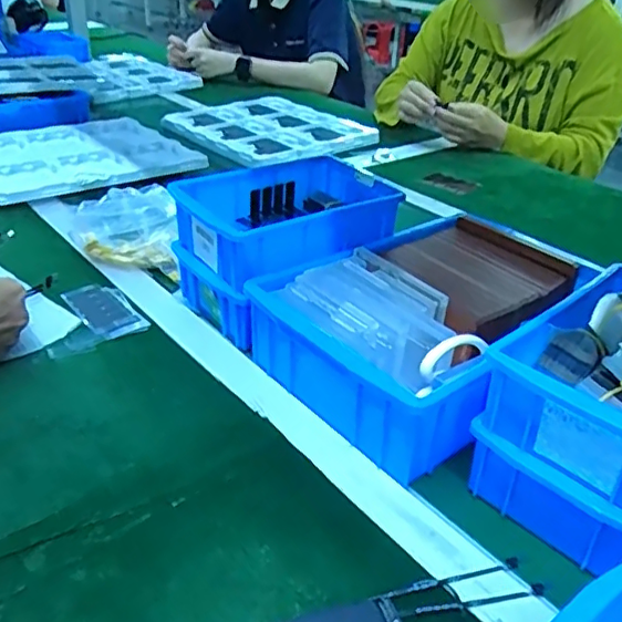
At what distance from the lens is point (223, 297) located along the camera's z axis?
59.3 centimetres

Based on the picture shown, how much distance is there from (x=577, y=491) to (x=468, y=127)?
94.1 cm

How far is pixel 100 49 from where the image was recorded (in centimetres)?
235.2

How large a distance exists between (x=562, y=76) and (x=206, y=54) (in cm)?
88.0

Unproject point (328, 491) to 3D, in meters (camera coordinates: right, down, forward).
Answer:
(0.012, 0.127, 0.440)

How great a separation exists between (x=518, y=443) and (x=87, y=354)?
15.23 inches

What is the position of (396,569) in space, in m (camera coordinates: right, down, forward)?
(0.052, 0.158, 0.384)

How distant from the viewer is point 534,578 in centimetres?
39.2

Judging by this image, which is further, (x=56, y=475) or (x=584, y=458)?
(x=56, y=475)

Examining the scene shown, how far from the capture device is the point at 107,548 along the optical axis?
15.41 inches

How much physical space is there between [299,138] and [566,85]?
0.551 metres

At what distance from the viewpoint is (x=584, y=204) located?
0.958 m

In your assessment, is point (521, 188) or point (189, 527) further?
point (521, 188)

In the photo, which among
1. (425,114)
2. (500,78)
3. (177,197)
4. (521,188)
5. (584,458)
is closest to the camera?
(584,458)

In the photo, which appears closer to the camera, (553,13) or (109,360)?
(109,360)

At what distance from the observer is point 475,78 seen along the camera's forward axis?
1373 millimetres

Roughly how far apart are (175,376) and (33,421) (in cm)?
11.8

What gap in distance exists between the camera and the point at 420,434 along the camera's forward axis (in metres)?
0.424

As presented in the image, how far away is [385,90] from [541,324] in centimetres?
117.5

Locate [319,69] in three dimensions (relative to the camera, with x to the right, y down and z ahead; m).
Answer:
(0.021, -0.617, 1.607)

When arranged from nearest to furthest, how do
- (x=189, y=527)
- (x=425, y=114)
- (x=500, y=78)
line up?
(x=189, y=527) < (x=425, y=114) < (x=500, y=78)

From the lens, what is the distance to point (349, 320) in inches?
19.91

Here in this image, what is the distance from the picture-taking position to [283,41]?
6.132 feet
